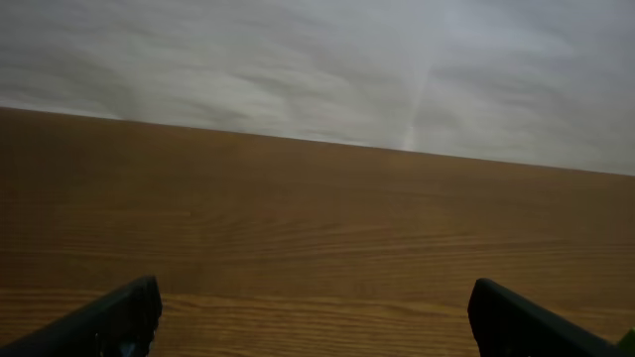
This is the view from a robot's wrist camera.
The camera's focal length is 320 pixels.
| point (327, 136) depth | 65.8 centimetres. |
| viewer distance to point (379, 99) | 62.3 centimetres. |
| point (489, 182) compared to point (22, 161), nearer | Point (22, 161). |
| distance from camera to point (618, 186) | 68.3 centimetres. |
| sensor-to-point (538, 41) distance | 58.3 centimetres. |
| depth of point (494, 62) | 59.9 centimetres. |
